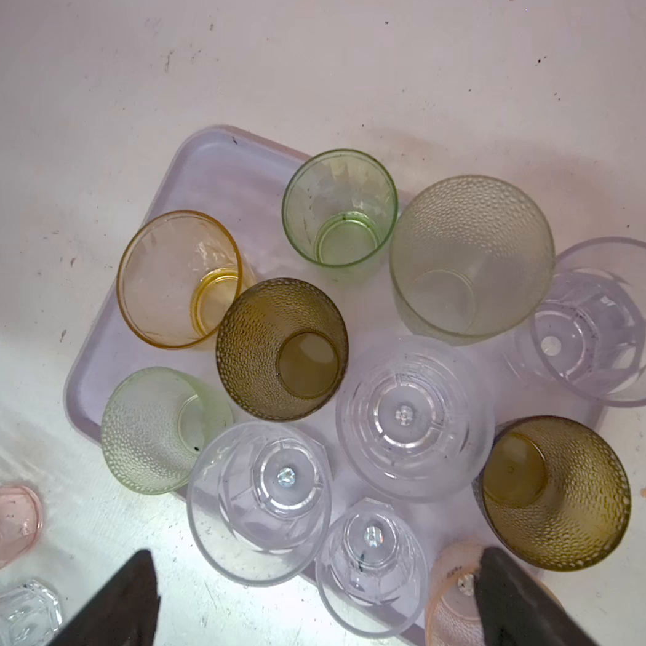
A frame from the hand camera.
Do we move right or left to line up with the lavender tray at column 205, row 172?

I'd say left.

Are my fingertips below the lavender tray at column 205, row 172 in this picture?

Yes.

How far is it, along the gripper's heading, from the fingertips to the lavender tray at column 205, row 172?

33.2 centimeters in the pointing direction.

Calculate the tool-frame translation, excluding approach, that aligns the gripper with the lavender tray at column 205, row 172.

Shift 10.2 centimeters left and 4.5 centimeters up.

